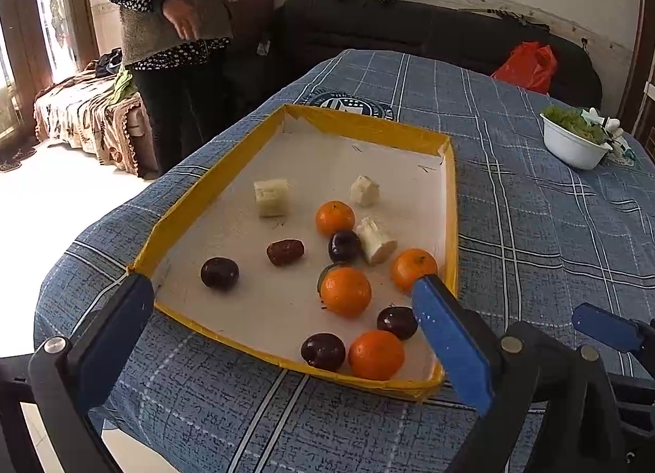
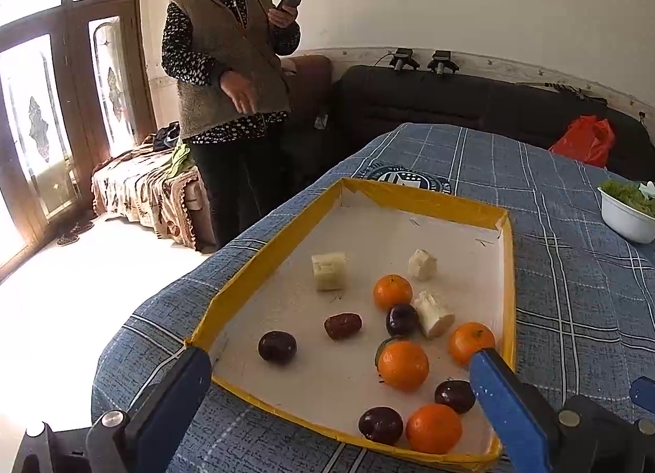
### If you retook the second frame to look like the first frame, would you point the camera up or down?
down

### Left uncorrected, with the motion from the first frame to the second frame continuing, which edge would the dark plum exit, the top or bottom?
bottom

